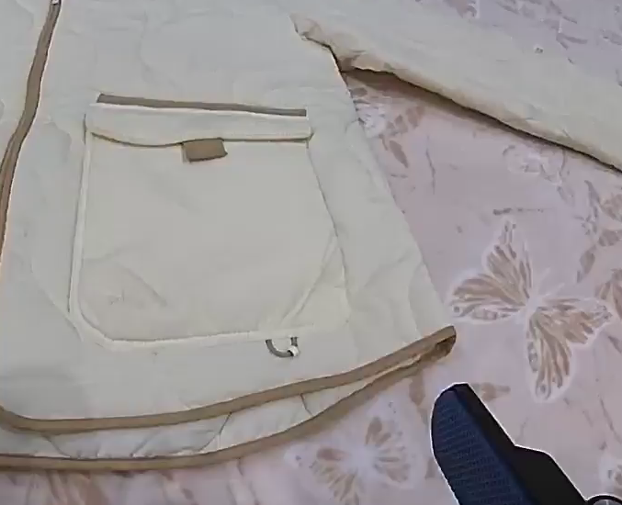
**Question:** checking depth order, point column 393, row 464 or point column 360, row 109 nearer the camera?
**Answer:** point column 393, row 464

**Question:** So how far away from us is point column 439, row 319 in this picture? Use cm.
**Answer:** about 33 centimeters

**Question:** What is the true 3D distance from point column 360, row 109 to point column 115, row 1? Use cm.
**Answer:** about 28 centimeters

